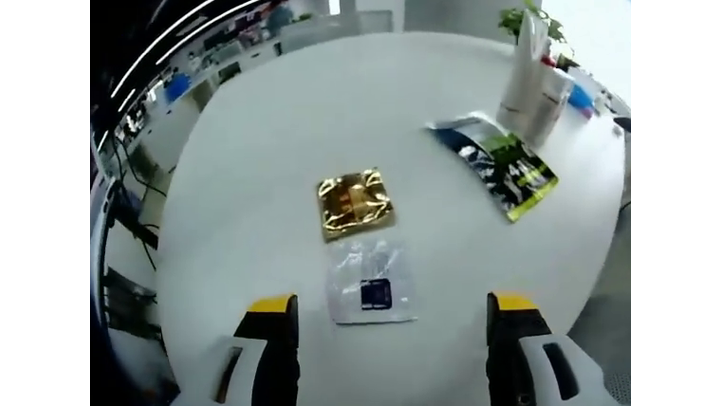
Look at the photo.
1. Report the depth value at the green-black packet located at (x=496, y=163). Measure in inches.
About 7.1 in from the camera.
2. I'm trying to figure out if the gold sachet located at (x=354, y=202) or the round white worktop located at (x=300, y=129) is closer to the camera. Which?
The gold sachet is the nearer one.
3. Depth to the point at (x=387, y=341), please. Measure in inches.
The camera is 4.5 in from the point at (x=387, y=341).
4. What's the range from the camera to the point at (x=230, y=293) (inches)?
It's about 5.7 in away.
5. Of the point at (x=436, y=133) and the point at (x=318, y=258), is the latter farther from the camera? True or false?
false
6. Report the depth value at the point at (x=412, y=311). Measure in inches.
The camera is 4.9 in from the point at (x=412, y=311).
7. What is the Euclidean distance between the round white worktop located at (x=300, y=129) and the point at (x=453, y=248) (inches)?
That's roughly 9.5 in.
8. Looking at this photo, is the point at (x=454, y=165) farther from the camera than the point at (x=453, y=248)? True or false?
true
